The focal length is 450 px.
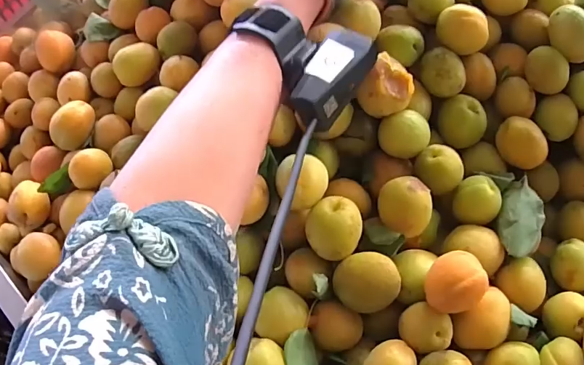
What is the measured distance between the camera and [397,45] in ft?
1.19

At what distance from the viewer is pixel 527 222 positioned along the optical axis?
315mm

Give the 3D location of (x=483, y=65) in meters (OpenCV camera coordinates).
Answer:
(0.174, -0.110, 0.370)

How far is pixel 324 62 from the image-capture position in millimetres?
277

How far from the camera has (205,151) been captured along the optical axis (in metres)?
0.22

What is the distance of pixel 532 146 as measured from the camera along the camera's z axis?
0.34 m

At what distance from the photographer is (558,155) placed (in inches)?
15.26

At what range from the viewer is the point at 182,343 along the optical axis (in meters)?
0.17

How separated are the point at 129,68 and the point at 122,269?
0.30 metres

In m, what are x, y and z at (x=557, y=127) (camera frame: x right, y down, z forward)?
(0.241, -0.059, 0.355)

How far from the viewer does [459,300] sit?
11.08 inches

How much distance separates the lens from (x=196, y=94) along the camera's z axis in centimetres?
24.2

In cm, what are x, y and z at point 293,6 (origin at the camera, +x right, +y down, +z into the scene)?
(0.4, -12.6, 30.3)
